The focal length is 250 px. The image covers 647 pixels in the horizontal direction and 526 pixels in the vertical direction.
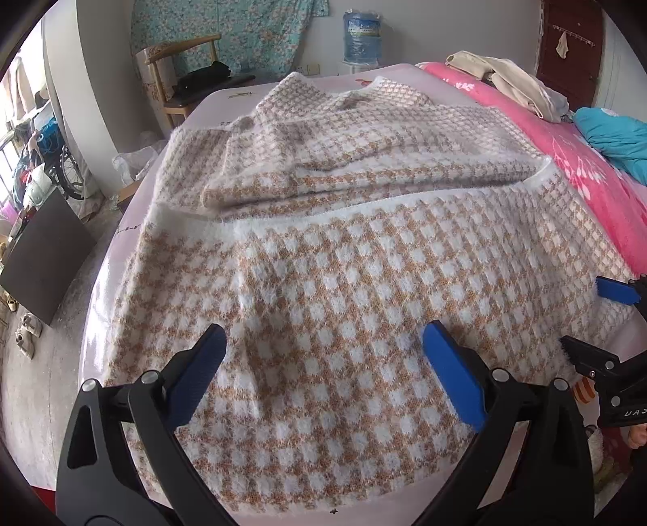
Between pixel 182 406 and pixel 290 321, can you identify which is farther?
pixel 290 321

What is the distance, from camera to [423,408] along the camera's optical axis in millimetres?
84

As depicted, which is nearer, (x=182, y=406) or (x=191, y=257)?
(x=182, y=406)

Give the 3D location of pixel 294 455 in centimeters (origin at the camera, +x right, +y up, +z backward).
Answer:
(-1.3, -8.2, -7.9)

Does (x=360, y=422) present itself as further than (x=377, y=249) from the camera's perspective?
No

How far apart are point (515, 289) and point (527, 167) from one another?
0.145m

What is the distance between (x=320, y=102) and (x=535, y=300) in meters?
0.346

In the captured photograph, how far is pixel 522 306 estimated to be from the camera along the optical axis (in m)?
0.104

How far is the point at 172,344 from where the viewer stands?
113mm

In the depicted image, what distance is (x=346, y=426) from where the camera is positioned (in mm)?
86

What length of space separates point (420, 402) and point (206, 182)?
9.06 inches

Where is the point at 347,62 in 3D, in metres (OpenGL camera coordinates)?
(0.152, 1.292, -1.270)

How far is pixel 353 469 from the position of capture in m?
0.072

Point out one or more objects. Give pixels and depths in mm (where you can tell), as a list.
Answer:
- teal garment [614, 137]
- fuzzy tan-and-white houndstooth sweater [344, 263]: 129 mm
- wooden chair [157, 80]: 778 mm
- pink blanket [566, 161]
- water bottle [361, 34]

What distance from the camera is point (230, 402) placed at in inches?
3.78

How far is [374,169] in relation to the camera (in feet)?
0.531

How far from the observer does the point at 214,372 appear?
0.298 feet

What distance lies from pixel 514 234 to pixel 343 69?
175.1cm
